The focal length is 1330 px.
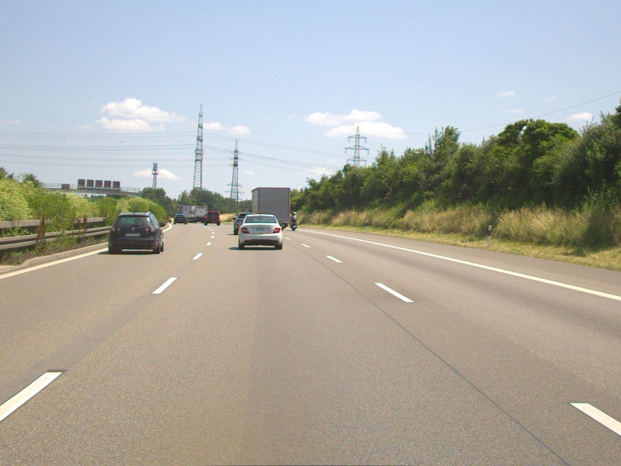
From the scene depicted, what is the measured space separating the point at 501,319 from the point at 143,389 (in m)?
8.89

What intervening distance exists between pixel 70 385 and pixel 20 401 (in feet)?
3.64

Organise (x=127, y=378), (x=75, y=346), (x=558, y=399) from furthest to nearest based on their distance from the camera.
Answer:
(x=75, y=346) > (x=127, y=378) > (x=558, y=399)

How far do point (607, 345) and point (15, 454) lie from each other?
9.10 m

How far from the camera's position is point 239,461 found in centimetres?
823

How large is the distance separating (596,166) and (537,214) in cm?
461

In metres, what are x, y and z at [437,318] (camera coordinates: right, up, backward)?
(1.84, -1.22, -19.17)

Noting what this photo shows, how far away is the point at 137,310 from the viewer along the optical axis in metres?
20.0

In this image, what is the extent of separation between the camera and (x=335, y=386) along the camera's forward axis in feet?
38.4

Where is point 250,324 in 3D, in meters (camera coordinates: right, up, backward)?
(-0.80, -1.23, -17.95)

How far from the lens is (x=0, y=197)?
34.7 metres

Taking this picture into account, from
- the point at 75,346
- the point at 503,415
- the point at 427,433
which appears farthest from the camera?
the point at 75,346

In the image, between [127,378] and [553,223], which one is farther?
[553,223]

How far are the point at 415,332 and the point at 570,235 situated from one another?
4255cm

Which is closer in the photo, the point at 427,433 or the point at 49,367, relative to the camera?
the point at 427,433

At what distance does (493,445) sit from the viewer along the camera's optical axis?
29.0ft

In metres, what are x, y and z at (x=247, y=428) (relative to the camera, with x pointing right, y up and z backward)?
(-0.44, -1.37, -9.39)

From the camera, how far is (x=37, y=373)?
1240cm

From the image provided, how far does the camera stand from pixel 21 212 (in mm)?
36607

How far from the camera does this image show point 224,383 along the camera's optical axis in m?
11.9

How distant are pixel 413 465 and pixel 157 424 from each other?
7.21ft

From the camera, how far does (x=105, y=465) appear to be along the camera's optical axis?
8.01 metres

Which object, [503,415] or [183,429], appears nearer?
[183,429]
